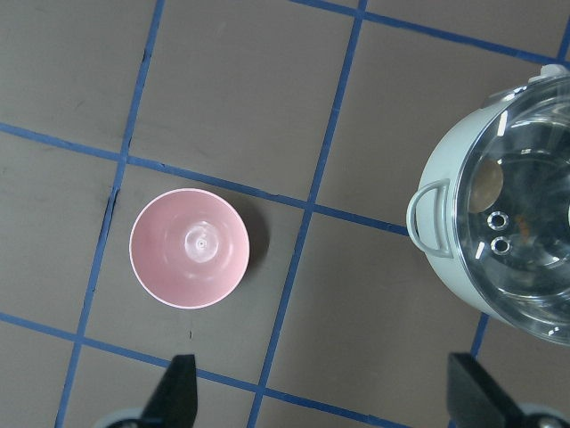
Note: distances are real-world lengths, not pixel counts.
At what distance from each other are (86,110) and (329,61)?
0.307 m

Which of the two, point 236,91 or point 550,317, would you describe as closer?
point 550,317

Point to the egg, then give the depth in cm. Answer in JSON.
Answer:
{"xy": [484, 184], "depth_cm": 42.2}

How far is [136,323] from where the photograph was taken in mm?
523

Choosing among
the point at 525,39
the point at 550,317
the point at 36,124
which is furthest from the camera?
the point at 36,124

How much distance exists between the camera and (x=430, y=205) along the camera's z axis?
1.298 feet

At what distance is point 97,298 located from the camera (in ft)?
1.720

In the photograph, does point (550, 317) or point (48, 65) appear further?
point (48, 65)

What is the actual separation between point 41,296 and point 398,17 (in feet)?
1.854

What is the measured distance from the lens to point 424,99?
0.495 metres

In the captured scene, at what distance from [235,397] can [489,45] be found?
530 mm

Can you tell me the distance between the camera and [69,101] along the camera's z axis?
51.7 centimetres

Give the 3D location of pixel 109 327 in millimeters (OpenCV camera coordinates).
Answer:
(-228, 146, 525)

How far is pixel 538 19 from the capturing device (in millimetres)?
485

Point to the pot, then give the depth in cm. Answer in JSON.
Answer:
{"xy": [435, 184], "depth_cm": 38.3}

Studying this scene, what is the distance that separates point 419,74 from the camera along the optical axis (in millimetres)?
494

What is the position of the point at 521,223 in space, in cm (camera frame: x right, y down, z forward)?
(25.6, 1.1, 45.3)

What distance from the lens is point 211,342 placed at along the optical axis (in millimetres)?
519

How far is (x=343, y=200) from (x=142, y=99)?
27.8cm
